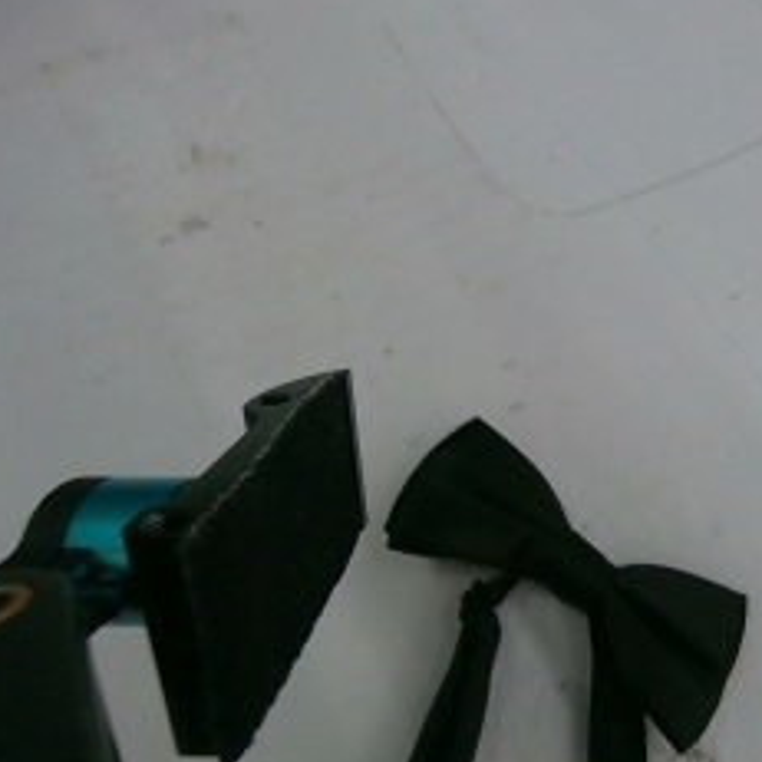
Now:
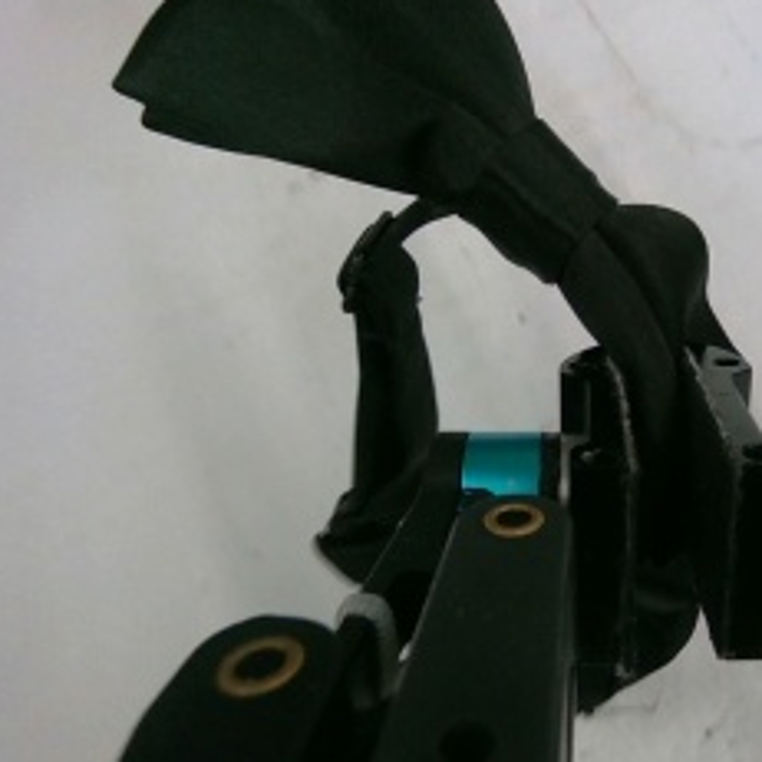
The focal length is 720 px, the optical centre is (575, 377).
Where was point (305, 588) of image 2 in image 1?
hidden
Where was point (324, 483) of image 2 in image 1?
hidden
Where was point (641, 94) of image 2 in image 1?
[484, 172]
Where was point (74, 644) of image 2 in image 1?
out of view
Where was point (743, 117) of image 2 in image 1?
[568, 193]
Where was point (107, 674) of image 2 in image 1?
out of view
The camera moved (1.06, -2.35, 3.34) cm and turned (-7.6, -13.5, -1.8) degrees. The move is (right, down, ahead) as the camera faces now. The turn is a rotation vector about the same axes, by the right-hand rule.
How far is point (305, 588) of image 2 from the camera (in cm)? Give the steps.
Same point in image 1: hidden, so can't triangulate
Depth by eye ≈ 17.8 cm
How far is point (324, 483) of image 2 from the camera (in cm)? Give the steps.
Same point in image 1: hidden, so can't triangulate
Depth by eye ≈ 18.7 cm
